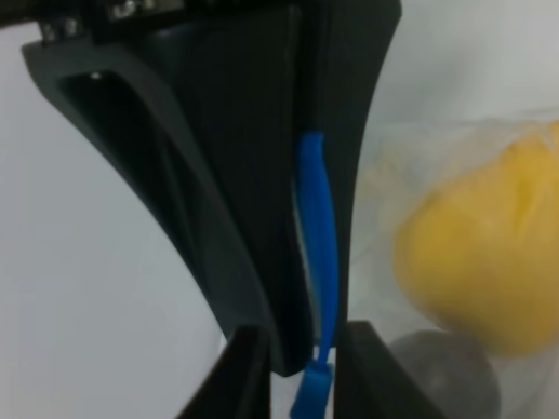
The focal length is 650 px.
what is distance between the yellow fruit at <503, 249> and the surface at <149, 273>
Report lengths in mm. Not visible? Then just say "None". Answer: 250 mm.
What distance is the blue strip from the camera at in mm? Not visible? Then just say "None". Answer: 100 mm.
Report the depth value at the surface at <543, 266>. Report lengths in mm. Answer: 170 mm.
Report the depth value at the surface at <121, 133>. Report lengths in mm. Answer: 98 mm.
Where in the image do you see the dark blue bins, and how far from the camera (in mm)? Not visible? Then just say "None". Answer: None
